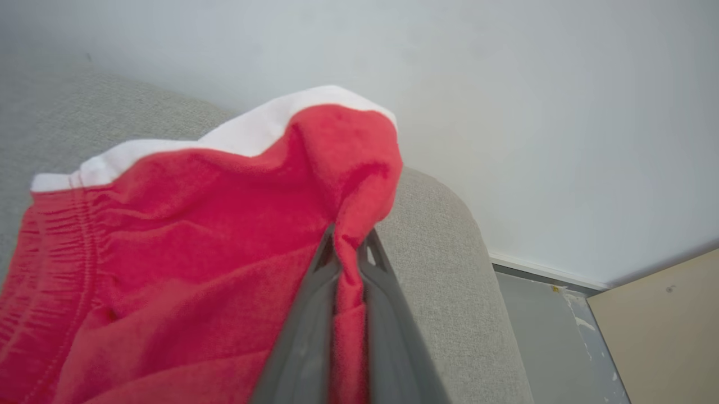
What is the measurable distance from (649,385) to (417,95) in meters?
0.864

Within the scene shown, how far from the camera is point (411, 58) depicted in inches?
13.21

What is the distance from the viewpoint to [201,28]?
1.024 ft

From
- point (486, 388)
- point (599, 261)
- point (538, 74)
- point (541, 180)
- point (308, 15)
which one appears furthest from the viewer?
point (599, 261)

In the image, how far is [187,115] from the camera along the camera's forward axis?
0.240 meters

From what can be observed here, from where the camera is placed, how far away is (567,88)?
35.7cm

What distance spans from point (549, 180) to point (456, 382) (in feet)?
1.419

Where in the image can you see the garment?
[186,224]

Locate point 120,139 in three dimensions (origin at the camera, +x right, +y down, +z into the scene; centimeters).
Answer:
(-17.7, -6.2, 19.6)

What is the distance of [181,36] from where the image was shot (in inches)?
12.53

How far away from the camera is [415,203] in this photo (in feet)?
0.986

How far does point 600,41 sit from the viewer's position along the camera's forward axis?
0.314m

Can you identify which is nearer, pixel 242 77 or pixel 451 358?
pixel 451 358

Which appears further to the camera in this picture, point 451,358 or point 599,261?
point 599,261

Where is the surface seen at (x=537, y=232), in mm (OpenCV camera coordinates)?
(382, 20, 585)

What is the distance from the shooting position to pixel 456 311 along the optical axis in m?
0.232

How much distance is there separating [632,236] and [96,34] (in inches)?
39.85

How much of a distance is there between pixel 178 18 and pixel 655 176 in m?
0.768
